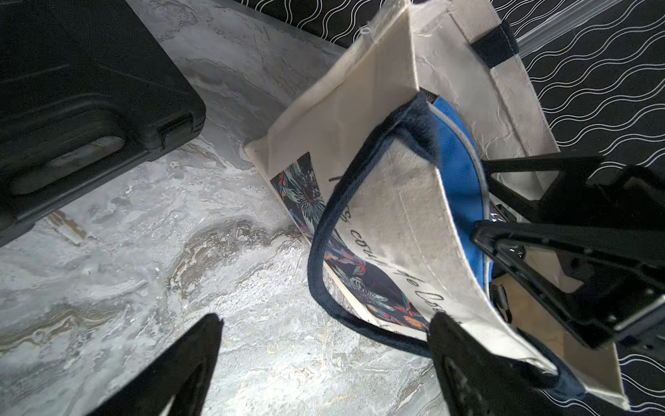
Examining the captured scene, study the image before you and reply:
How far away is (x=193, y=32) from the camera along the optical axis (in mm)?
311

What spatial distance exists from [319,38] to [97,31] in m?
0.358

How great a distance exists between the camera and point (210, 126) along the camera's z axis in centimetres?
29.7

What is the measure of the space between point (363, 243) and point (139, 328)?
226 mm

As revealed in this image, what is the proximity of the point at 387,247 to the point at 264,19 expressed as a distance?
1.387 ft

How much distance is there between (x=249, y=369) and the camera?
26.5cm

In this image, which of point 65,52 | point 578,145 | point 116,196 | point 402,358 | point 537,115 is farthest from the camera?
point 578,145

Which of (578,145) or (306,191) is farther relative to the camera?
(578,145)

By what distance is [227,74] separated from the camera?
327 mm

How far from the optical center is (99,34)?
197 mm

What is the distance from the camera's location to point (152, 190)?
0.248 meters

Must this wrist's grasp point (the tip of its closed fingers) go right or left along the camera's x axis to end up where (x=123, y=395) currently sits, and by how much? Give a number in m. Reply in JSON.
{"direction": "left", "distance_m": 0.052}

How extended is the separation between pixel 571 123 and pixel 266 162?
70.8 centimetres

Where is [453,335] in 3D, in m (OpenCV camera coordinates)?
(0.043, 0.044, 0.080)

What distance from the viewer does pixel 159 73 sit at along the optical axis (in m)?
0.216

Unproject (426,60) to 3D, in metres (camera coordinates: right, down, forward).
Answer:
(0.115, -0.151, 0.270)

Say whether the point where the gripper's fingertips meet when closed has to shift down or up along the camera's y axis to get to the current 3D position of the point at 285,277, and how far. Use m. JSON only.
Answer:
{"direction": "down", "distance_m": 0.048}

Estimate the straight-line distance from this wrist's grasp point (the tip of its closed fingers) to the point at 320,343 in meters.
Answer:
0.264

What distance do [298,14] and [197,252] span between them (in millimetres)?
422

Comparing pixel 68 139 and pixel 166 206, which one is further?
pixel 166 206

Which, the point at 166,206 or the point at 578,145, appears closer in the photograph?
the point at 166,206

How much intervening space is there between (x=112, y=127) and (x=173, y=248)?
120 millimetres

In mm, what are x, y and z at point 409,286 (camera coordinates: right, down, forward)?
(61, 61, 174)

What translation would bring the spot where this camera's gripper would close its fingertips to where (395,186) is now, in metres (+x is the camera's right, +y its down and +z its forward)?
(0.037, -0.057, 0.033)

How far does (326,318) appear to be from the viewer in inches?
13.14

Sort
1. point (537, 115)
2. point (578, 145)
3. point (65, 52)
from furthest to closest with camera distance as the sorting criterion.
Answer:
1. point (578, 145)
2. point (537, 115)
3. point (65, 52)

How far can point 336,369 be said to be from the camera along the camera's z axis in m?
0.326
